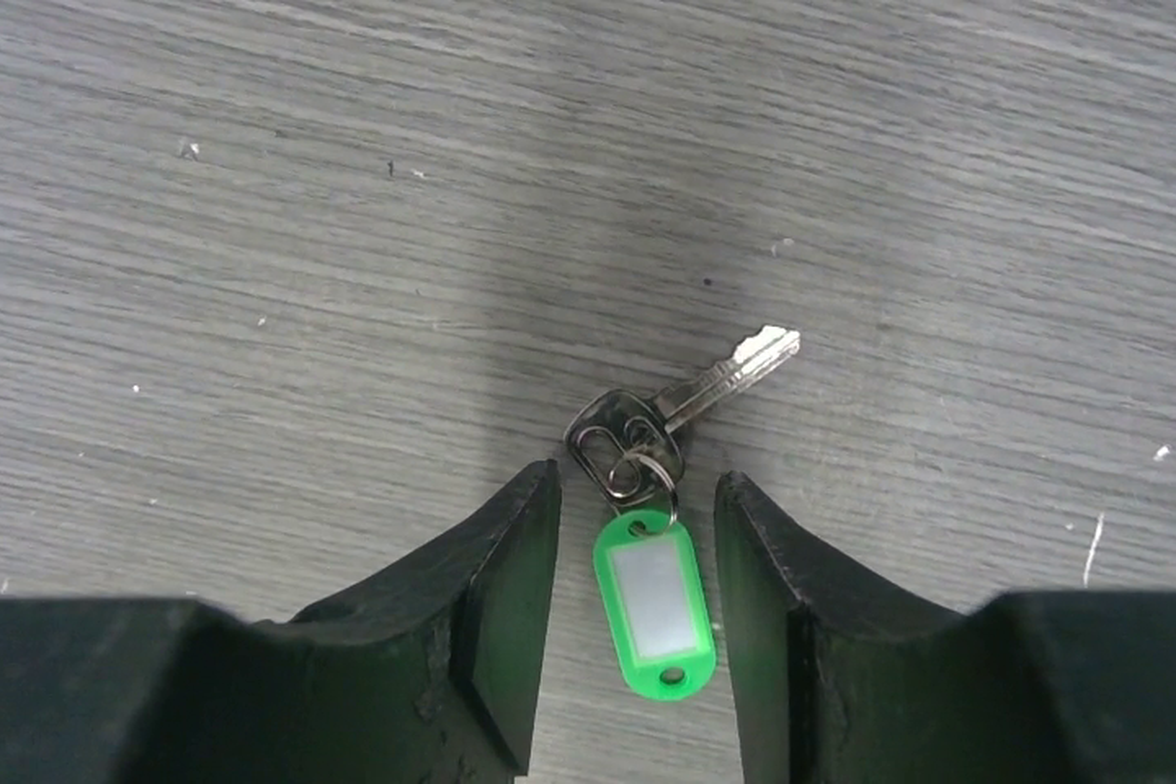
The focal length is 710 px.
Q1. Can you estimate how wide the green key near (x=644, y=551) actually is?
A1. Approximately 2cm.

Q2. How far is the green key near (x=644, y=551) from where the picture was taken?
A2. Approximately 15cm.

